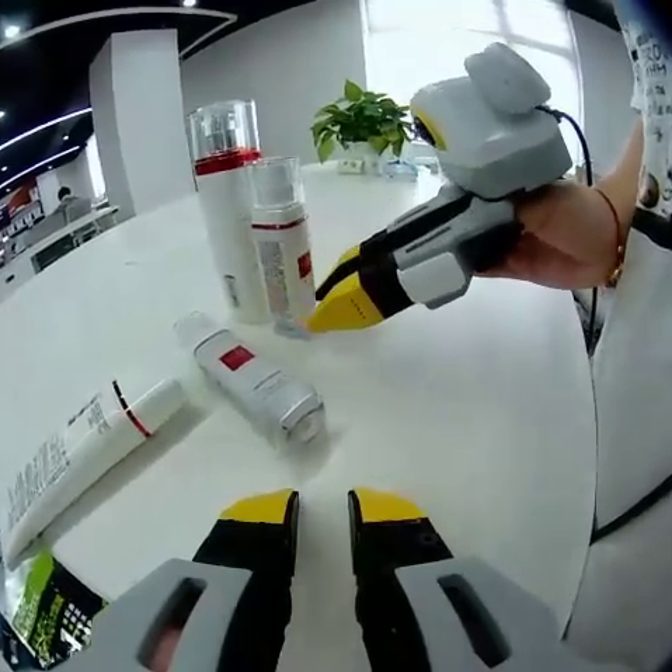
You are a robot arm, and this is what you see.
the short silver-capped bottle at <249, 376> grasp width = 2.9 centimetres
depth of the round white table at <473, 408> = 15.1 centimetres
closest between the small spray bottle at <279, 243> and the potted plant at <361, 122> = the small spray bottle
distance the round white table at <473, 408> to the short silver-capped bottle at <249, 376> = 12.5 centimetres
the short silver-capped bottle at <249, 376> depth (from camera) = 14.3 centimetres
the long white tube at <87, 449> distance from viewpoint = 11.6 centimetres
